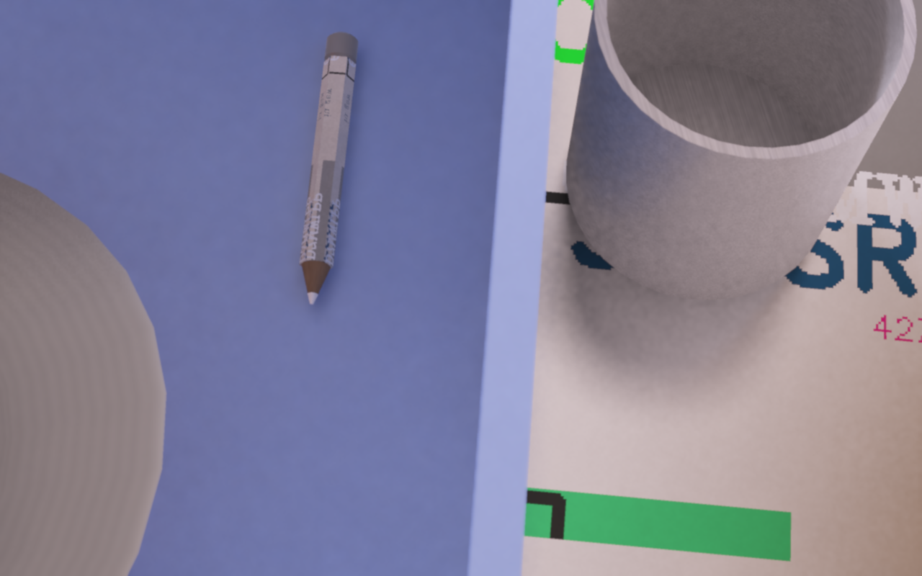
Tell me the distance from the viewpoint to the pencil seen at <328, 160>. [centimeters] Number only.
45.9
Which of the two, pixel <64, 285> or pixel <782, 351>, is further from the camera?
pixel <782, 351>
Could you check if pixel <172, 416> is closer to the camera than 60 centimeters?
Yep
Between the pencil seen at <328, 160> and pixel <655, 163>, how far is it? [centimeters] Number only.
11.0
